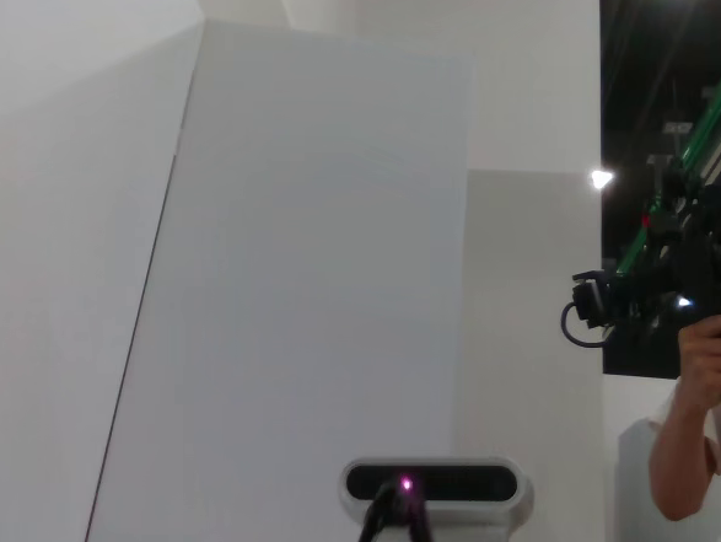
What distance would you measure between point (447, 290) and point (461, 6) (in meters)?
1.586

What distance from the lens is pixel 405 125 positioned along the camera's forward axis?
38.92 inches

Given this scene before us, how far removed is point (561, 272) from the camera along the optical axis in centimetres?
185.3

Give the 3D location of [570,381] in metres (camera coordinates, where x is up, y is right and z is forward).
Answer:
(-0.254, 0.480, 1.734)

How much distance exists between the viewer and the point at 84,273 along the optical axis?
2.503 feet

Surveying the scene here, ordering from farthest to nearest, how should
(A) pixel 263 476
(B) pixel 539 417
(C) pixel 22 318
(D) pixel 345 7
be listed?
(D) pixel 345 7, (B) pixel 539 417, (A) pixel 263 476, (C) pixel 22 318

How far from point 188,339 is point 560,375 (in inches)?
43.28

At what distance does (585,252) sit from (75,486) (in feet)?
4.623

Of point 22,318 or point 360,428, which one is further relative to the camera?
point 360,428

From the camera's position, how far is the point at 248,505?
814 mm

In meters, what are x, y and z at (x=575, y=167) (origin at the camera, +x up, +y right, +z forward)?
(0.270, 0.561, 1.979)

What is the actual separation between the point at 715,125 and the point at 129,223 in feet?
11.971

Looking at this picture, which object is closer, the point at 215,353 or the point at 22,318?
the point at 22,318

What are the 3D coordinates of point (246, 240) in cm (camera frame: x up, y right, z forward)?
(3.8, -14.1, 92.3)

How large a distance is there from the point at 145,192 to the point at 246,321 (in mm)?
195

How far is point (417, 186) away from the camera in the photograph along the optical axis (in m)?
0.954

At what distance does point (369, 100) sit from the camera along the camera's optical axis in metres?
1.003

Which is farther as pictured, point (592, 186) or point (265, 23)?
point (592, 186)

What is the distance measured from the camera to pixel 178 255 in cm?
91.4

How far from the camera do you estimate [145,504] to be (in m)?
0.820

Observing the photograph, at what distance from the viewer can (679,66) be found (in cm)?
409.5

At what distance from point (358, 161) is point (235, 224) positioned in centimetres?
17.8

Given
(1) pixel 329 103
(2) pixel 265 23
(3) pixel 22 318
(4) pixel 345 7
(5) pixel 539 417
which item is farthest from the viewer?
(4) pixel 345 7
